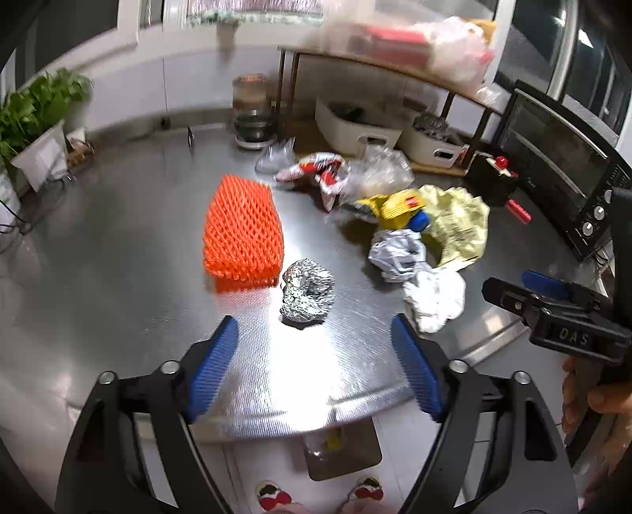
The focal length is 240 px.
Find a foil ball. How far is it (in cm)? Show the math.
Location: (307, 290)
Edges: (282, 292), (333, 295)
Span in pixels = sqrt((333 - 282)^2 + (295 - 292)^2) = 51 px
Physical span: about 4.4 cm
Distance from the camera = focal length * physical span / span in pixels = 240 * 4.4 / 51 = 20.7 cm
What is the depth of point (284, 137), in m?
0.423
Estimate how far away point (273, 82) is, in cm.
44.1
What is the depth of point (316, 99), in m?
0.455
